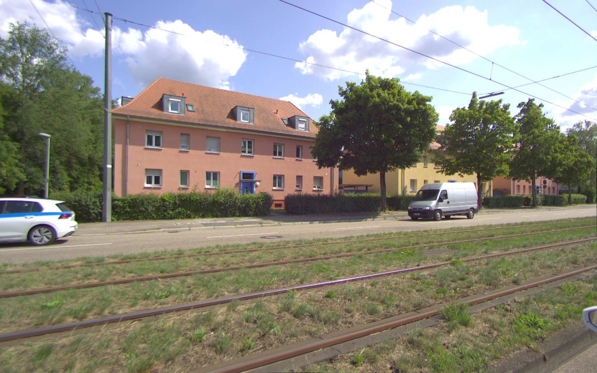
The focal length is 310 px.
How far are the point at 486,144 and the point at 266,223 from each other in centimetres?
2614

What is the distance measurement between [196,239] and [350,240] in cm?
484

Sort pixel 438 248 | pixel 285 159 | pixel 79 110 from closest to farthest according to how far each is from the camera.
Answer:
pixel 438 248 < pixel 285 159 < pixel 79 110

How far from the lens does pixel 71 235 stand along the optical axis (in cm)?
986

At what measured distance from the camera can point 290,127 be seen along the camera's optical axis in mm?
29959

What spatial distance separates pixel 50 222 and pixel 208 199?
963 centimetres

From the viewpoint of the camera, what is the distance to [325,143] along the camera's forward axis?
2262 centimetres

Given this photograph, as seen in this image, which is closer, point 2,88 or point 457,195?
point 457,195

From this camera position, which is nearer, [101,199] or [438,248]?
[438,248]

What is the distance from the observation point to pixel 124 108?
875 inches

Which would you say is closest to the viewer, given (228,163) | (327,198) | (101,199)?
(101,199)

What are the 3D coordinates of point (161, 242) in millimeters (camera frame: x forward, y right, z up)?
(9144, -4171, -1547)

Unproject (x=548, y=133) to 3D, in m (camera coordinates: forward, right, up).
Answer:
(35.43, 28.72, 6.18)

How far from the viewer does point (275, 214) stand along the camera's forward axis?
1972 centimetres

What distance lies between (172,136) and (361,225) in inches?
675

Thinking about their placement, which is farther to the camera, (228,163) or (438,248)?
(228,163)

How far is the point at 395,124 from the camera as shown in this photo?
1972 centimetres

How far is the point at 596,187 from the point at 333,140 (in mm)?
68238

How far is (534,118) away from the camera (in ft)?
127

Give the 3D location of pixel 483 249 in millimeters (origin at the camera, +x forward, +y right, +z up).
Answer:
(7060, 4211, -1355)

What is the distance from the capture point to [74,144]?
4295cm

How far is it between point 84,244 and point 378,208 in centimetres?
2028

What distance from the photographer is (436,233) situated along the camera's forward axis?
952 centimetres
